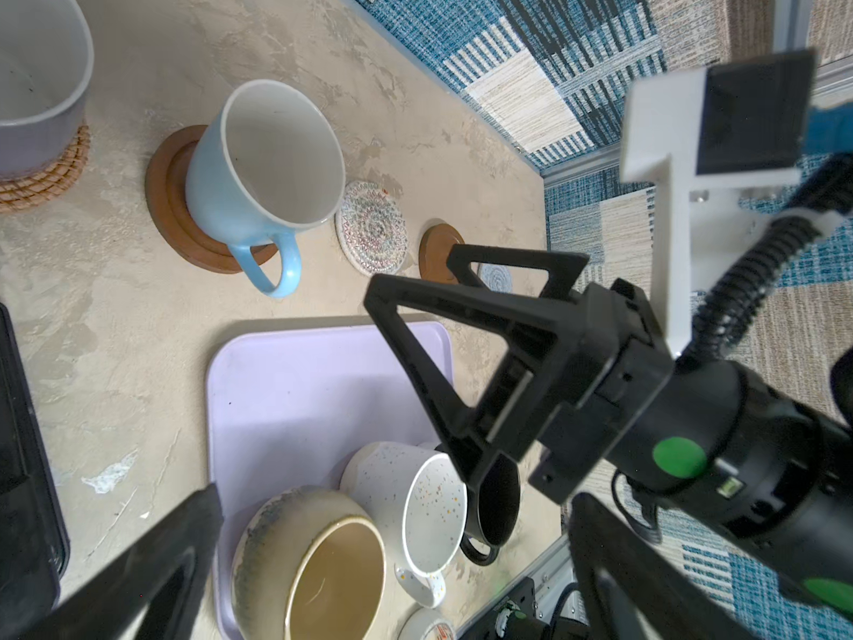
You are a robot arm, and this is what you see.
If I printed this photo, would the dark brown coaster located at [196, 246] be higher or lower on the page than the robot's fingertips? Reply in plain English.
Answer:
In the photo, the dark brown coaster located at [196, 246] appears higher than the robot's fingertips.
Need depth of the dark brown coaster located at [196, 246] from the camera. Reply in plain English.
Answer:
It's 271 mm away.
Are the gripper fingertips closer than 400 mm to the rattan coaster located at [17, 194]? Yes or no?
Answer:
yes
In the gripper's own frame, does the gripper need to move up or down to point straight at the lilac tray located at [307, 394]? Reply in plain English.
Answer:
For pointing at the lilac tray located at [307, 394], the required vertical shift in the tool frame is down.
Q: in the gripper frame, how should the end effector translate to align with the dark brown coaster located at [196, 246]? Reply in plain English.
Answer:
Just 144 mm left and 4 mm up.
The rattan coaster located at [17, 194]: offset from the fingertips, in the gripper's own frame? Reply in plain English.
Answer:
Move 216 mm left, 48 mm up and 156 mm forward.
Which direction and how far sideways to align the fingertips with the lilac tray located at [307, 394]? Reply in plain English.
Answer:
Estimate: 76 mm left.
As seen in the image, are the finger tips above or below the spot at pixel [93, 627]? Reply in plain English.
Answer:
The finger tips appear above the spot at pixel [93, 627] in the image.
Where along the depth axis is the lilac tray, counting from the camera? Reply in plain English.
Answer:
Roughly 335 mm.
